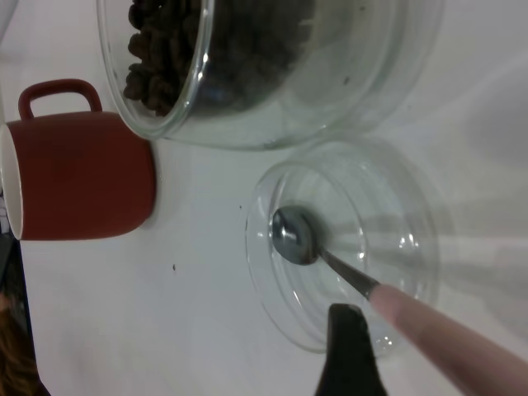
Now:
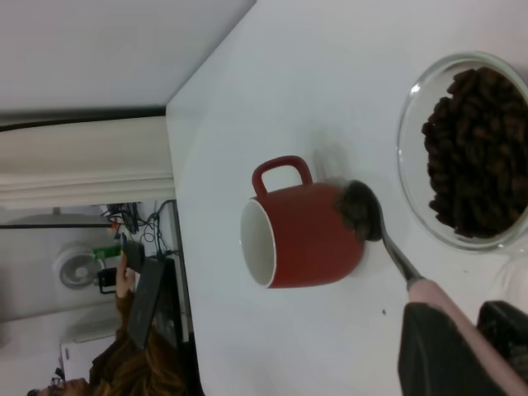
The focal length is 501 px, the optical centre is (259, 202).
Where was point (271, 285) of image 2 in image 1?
[23, 237]
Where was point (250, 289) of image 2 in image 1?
[68, 255]
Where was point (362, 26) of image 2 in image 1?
out of view
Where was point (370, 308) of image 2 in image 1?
[164, 265]
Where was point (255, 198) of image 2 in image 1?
[9, 123]
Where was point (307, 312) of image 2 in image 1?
[113, 276]
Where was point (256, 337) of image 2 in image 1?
[75, 311]
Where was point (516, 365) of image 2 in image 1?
on the gripper
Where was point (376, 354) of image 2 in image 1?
[169, 318]
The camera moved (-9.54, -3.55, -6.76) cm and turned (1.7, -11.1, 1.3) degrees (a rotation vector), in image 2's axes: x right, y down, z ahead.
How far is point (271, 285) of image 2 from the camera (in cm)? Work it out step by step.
In image 1: (23, 237)
Lens distortion: small
Corrected for the turn = (23, 237) rotated by (-1.7, 11.1, -1.3) degrees = (133, 253)
Parallax in x = 133 − 271 = -138 px
Pixels from centre = 133 − 259 = -126 px
Depth = (focal length × move right − pixels from centre × move ahead) ÷ parallax = (501 × (-9.54) − (-126) × (-6.76)) ÷ (-138) = (-4779.54 − 851.76) ÷ (-138) = -5631.3 ÷ (-138) = 40.8 cm
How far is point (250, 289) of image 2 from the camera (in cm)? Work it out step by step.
In image 1: (68, 255)
Lens distortion: small
Corrected for the turn = (68, 255) rotated by (-1.7, 11.1, -1.3) degrees = (174, 270)
Parallax in x = 174 − 250 = -76 px
Pixels from centre = 174 − 259 = -85 px
Depth = (focal length × move right − pixels from centre × move ahead) ÷ parallax = (501 × (-9.54) − (-85) × (-6.76)) ÷ (-76) = (-4779.54 − 574.6) ÷ (-76) = -5354.14 ÷ (-76) = 70.4 cm
